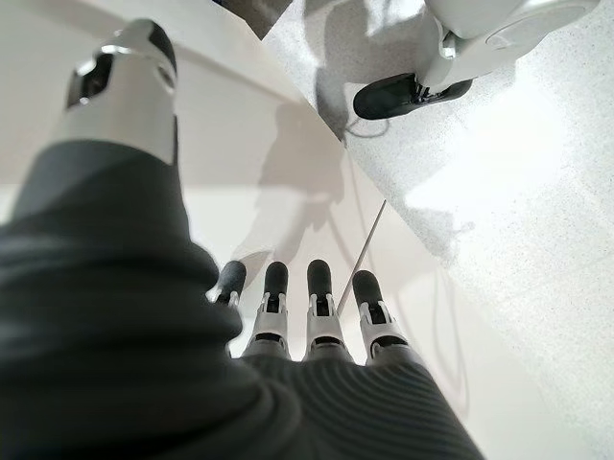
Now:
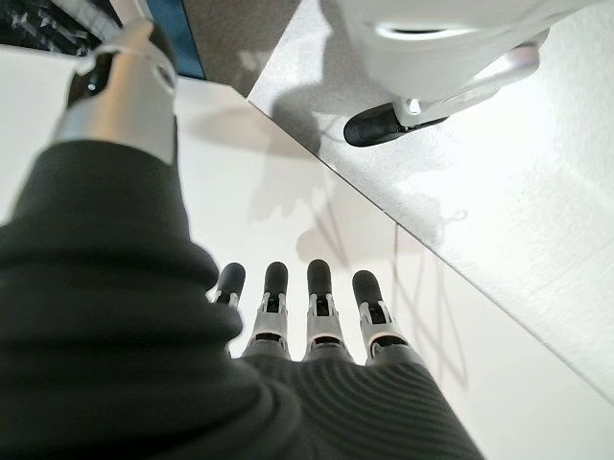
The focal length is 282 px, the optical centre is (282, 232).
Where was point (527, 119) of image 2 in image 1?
[543, 117]
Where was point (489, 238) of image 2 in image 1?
[478, 235]
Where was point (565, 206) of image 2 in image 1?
[561, 215]
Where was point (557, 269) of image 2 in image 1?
[538, 279]
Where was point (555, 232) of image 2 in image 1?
[545, 240]
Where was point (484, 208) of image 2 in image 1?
[480, 204]
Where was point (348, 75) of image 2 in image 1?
[371, 36]
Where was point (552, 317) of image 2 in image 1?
[521, 326]
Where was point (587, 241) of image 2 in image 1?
[575, 255]
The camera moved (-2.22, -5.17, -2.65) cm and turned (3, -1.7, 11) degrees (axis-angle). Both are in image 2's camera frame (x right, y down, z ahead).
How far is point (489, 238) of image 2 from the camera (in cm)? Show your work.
In image 1: (478, 235)
Lens distortion: small
Corrected for the turn = (478, 235) rotated by (-3, 1.7, -11) degrees = (489, 211)
Shift in y = 211 − 238 = -27 px
Pixels from centre = 211 − 232 = -21 px
Depth = (focal length × move down − pixels from centre × move ahead) / shift = (282 × (-5.17) − (-21) × (-2.65)) / (-27) = (-1457.94 − 55.65) / (-27) = -1513.59 / (-27) = 56.1 cm
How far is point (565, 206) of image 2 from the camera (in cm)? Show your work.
In image 1: (561, 215)
Lens distortion: small
Corrected for the turn = (561, 215) rotated by (-3, 1.7, -11) degrees = (569, 174)
Shift in y = 174 − 206 = -32 px
Pixels from centre = 174 − 232 = -58 px
Depth = (focal length × move down − pixels from centre × move ahead) / shift = (282 × (-5.17) − (-58) × (-2.65)) / (-32) = (-1457.94 − 153.7) / (-32) = -1611.64 / (-32) = 50.4 cm
